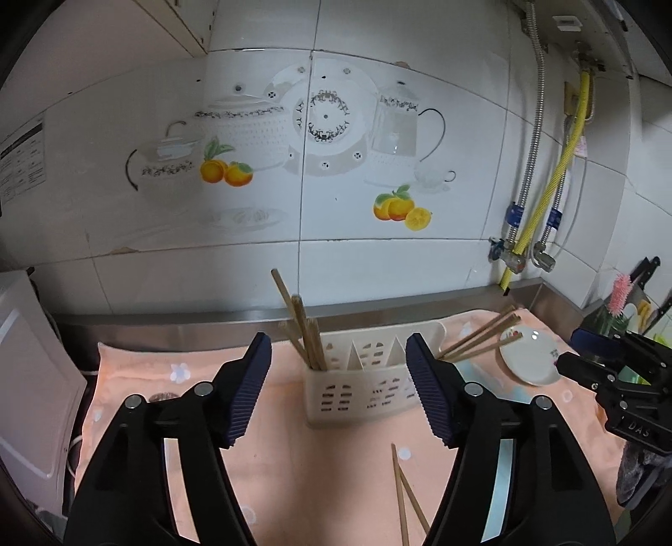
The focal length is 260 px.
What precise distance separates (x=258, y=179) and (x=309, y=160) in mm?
66

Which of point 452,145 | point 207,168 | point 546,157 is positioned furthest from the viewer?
point 546,157

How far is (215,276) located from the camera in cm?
33.3

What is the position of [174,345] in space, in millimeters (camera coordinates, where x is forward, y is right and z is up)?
(337, -258, -116)

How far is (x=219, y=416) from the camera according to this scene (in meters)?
0.07

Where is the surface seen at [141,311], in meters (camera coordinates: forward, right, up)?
(0.321, -0.313, -0.063)

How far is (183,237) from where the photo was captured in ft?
0.96

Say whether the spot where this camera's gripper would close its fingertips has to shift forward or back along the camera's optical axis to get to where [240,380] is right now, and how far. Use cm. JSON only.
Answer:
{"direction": "back", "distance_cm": 4.6}

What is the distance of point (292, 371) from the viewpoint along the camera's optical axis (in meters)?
0.38

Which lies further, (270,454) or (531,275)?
(531,275)

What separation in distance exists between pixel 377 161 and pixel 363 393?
0.29 meters

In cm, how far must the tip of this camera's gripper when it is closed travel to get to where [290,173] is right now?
23.1

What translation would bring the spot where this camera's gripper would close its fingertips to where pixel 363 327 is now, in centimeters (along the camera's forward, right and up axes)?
(28.4, 4.2, -5.7)

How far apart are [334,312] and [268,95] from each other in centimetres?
31.5

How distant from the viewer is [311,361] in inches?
9.80

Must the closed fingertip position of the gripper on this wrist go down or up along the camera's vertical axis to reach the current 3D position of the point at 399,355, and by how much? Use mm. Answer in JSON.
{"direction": "down", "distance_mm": 89}

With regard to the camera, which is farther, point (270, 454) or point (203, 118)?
point (270, 454)

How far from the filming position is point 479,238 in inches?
16.90

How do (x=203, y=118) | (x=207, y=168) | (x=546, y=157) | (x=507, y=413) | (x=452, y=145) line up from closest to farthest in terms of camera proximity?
(x=507, y=413) → (x=203, y=118) → (x=207, y=168) → (x=452, y=145) → (x=546, y=157)

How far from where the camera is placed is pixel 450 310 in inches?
18.26

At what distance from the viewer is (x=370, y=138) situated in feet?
0.97

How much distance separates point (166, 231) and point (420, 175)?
354 mm

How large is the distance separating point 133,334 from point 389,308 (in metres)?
0.42

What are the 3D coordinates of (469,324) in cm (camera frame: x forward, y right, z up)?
(49.2, 27.8, -11.2)

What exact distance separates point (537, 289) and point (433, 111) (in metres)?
0.56

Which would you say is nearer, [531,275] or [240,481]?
[240,481]

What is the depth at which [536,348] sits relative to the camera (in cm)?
45.6
